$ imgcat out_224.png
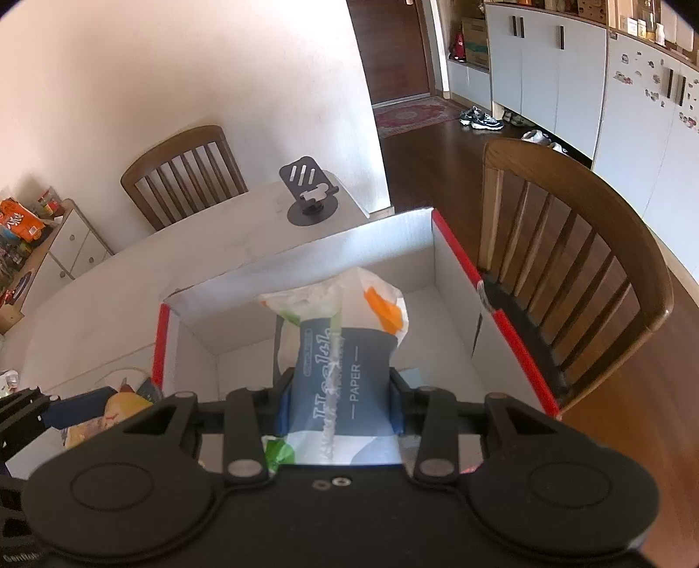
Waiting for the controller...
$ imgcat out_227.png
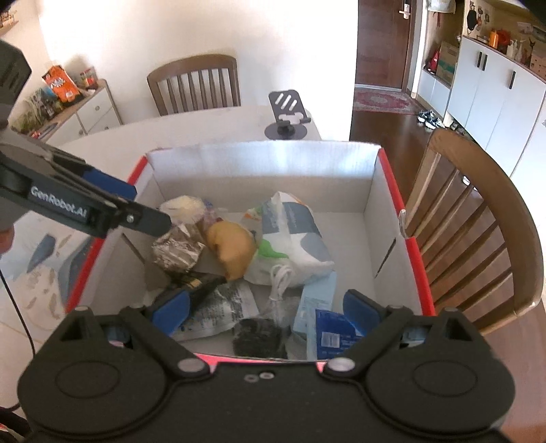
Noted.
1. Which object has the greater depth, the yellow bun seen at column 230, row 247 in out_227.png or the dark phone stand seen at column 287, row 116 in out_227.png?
the dark phone stand
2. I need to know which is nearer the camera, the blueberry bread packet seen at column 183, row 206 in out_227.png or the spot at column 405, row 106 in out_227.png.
the blueberry bread packet seen at column 183, row 206 in out_227.png
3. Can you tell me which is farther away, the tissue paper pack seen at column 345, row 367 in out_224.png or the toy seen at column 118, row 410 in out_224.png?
the toy
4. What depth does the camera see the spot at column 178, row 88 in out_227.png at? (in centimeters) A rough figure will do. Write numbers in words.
one hundred seven centimetres
